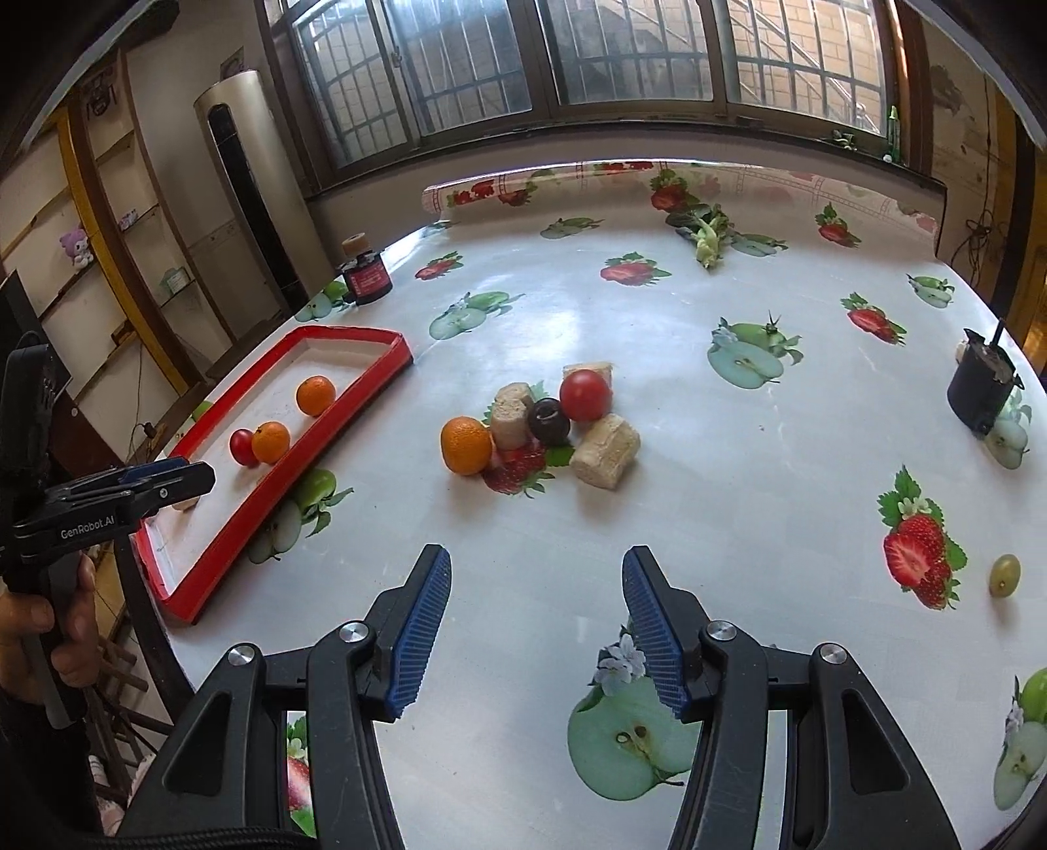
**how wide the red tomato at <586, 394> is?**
0.029 m

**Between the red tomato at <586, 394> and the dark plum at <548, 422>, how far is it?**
0.029 m

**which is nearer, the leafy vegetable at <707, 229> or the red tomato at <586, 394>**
the red tomato

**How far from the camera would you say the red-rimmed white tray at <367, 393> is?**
0.304 m

